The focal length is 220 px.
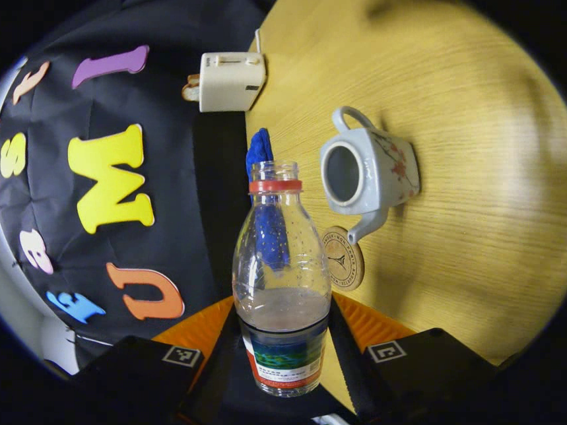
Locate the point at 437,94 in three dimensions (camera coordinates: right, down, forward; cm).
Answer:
(10.2, -8.8, 8.9)

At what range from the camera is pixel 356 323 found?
3.73 inches

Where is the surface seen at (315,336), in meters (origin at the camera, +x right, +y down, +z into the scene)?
(0.018, 0.081, 0.102)

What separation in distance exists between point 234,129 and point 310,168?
0.42 metres

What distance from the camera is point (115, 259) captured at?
0.53m

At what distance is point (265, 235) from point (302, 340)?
2.83 inches

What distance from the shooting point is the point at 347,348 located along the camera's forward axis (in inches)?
3.02

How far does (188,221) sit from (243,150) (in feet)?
0.97

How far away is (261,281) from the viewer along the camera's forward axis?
101mm

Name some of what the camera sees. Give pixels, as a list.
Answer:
- water bottle (281,278)
- coaster (344,266)
- teapot (369,169)

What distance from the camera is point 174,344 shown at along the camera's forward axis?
7.2 centimetres

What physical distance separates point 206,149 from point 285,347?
1.933ft

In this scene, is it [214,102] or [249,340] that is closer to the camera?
[249,340]

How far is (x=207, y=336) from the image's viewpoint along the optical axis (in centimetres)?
8.4

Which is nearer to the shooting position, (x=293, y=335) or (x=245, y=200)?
(x=293, y=335)

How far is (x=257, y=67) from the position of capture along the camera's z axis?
36.6 centimetres

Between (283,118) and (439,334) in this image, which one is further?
(283,118)

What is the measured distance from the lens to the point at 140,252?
0.55m
